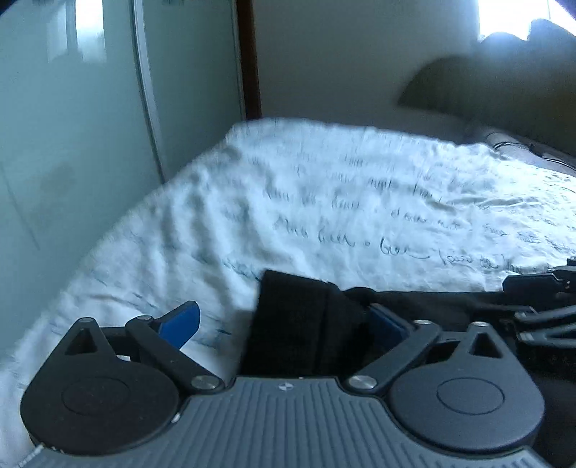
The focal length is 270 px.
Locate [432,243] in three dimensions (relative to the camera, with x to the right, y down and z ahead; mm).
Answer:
(139, 2, 226)

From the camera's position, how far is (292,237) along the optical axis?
0.231 meters

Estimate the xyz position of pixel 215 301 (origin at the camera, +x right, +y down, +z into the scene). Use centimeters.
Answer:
(-4.9, 4.2, 18.0)

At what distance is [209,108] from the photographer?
936 mm

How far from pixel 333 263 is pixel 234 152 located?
0.928ft

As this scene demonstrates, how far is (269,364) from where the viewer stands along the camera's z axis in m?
0.133

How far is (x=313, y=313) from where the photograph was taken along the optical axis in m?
0.148

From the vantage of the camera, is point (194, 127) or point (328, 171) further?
point (194, 127)

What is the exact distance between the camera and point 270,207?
0.269 m

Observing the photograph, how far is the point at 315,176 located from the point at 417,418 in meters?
0.315

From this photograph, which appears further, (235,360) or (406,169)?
(406,169)

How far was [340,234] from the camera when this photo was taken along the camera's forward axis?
24.0 centimetres

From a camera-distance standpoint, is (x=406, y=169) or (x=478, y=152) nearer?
(x=406, y=169)

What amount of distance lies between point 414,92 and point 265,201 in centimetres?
119.0

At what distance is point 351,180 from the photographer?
32.7cm

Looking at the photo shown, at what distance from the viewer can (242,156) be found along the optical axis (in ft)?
1.248

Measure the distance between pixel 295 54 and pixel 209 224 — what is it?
1.241 m

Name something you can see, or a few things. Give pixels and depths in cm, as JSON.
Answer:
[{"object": "dark vertical post", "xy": [250, 58], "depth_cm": 110.9}, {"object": "black pants", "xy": [295, 324], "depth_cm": 14.6}]
